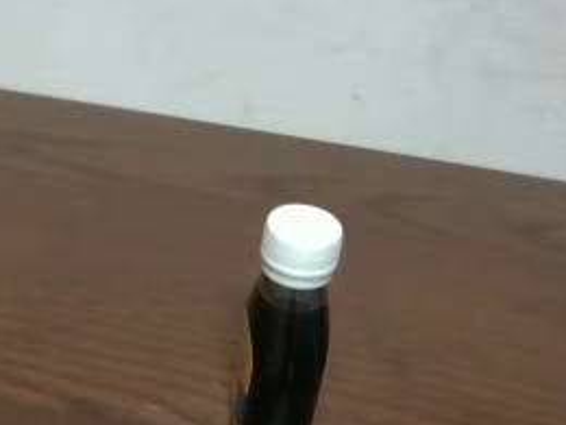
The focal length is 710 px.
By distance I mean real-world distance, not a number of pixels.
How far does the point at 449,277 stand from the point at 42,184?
28.6 cm

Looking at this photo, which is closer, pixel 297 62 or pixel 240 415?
pixel 240 415

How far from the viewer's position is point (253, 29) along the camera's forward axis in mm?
585

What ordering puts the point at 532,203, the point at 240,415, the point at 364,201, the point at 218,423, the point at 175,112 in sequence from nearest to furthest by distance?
the point at 240,415 → the point at 218,423 → the point at 364,201 → the point at 532,203 → the point at 175,112

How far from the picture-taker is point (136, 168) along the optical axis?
53.4cm

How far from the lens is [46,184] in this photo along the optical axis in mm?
496

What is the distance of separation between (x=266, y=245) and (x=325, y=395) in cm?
11.8

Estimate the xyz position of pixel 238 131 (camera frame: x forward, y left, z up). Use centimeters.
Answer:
(61.9, 3.9, 6.9)

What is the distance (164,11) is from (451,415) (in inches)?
15.65

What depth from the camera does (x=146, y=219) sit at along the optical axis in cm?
47.3

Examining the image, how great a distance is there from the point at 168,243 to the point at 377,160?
229mm

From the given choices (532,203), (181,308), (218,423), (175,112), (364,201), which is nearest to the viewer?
(218,423)

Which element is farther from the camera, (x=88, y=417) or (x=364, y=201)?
(x=364, y=201)

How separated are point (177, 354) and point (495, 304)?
0.670ft

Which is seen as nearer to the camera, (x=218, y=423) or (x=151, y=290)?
(x=218, y=423)

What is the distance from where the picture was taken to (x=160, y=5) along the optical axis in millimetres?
582

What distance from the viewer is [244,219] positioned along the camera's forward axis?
0.492m

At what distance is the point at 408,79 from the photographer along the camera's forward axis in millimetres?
593

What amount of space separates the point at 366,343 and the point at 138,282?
13.6cm

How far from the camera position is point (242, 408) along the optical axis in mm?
296

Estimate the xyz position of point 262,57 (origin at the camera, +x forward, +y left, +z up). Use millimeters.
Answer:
(595, 18, 128)

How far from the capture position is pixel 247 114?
2.037ft

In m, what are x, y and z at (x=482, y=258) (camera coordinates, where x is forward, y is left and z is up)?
(0.489, -0.137, -0.032)
